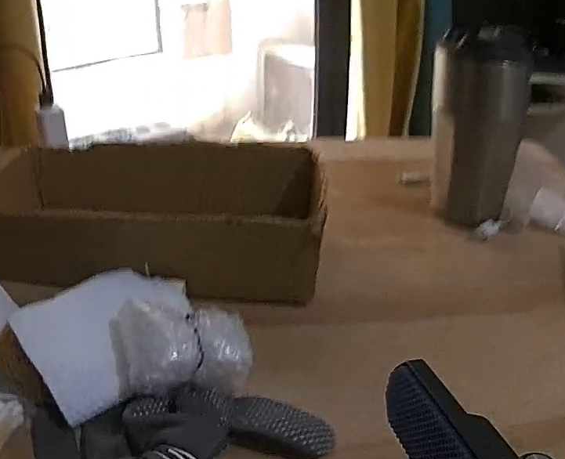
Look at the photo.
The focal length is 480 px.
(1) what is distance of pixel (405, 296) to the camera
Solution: Approximately 336 millimetres.
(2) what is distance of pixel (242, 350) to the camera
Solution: Approximately 236 millimetres.
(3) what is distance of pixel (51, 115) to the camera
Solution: Approximately 450 millimetres.
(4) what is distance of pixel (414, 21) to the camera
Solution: Approximately 1019 millimetres.
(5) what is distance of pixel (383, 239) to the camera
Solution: Approximately 400 millimetres.
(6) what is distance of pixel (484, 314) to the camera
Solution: Approximately 316 millimetres.
